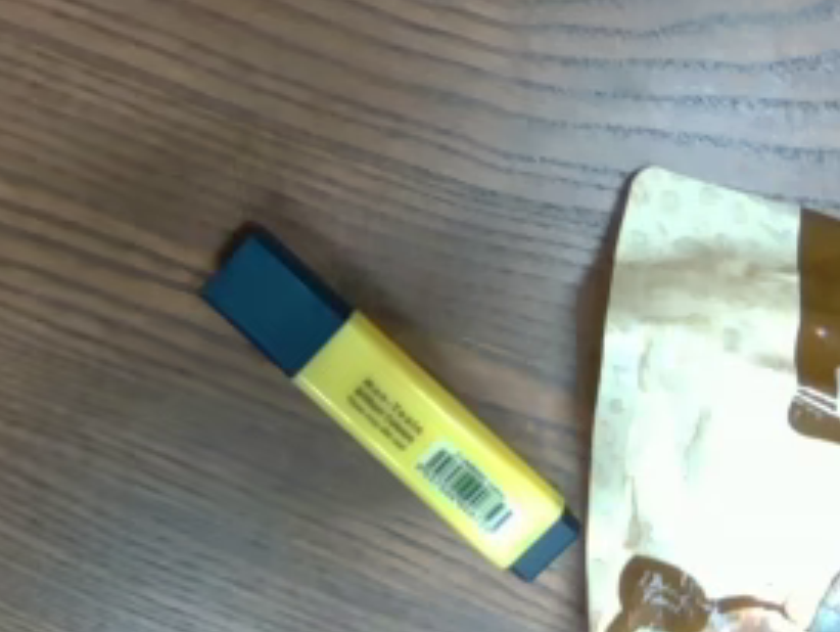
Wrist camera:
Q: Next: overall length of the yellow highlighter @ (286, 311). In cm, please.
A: It's about 11.5 cm long.
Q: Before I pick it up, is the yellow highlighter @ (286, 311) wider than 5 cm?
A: no
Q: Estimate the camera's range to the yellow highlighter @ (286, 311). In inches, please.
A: That's 9.9 in.
